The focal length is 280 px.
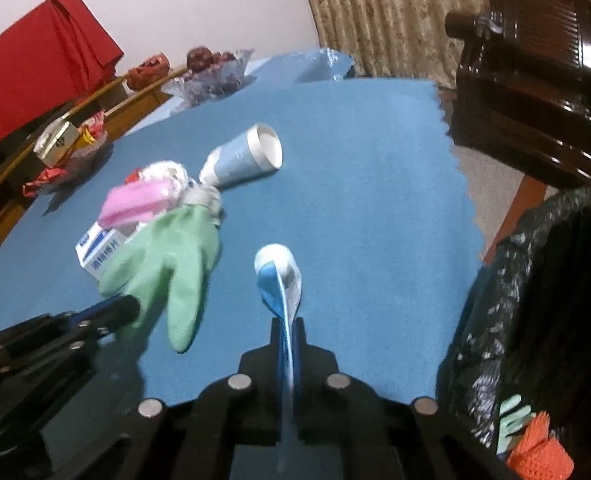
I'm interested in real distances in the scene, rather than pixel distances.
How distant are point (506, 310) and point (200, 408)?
140mm

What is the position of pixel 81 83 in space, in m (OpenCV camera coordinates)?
(-0.984, -0.763, 0.887)

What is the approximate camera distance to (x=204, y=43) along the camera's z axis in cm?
150.4

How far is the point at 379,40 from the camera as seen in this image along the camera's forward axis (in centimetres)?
171.3

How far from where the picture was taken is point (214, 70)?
1.855ft

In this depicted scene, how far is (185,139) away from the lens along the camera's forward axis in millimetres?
467

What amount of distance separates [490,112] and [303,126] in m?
1.002

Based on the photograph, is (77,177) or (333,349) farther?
(77,177)

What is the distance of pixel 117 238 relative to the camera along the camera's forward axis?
25.9cm

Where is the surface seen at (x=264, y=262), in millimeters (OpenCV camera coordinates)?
(-19, 14, 174)

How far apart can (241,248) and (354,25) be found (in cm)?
236.2

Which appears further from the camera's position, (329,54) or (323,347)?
(329,54)

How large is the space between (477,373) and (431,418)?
0.061 metres

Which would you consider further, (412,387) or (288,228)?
(288,228)

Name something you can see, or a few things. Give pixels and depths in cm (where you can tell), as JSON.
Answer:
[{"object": "black-lined bin", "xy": [560, 302]}, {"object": "blue tube", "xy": [279, 279], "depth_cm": 15.7}]

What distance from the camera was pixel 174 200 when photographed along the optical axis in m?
0.248

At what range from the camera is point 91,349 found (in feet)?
0.365

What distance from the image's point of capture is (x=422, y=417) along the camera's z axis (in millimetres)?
59
